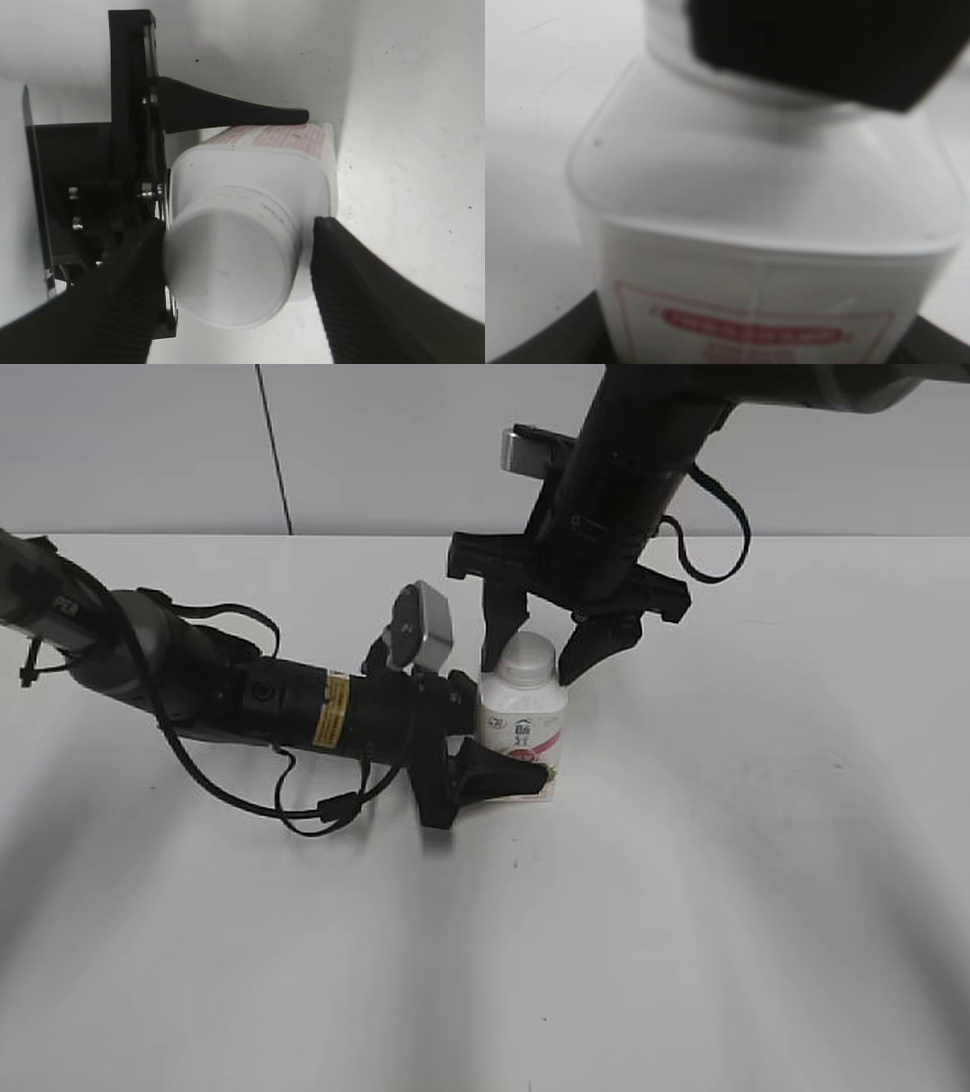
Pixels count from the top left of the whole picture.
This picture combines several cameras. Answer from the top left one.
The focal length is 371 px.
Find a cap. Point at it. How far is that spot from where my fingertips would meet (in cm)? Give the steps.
Where the fingertips would meet: at (241, 245), depth ≈ 12.1 cm
Cap: at (231, 262), depth ≈ 9.3 cm
Ahead = object depth - fingertip depth = 9.3 - 12.1 = -2.8 cm
Right of the fingertips ≈ -0.2 cm
Down from the fingertips ≈ -0.2 cm
Distance = √(ahead² + right² + down²) = √((-2.8)² + (-0.2)² + (-0.2)²) = 2.8 cm
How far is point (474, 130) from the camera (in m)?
0.19
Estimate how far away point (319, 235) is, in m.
0.11
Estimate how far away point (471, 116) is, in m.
0.18
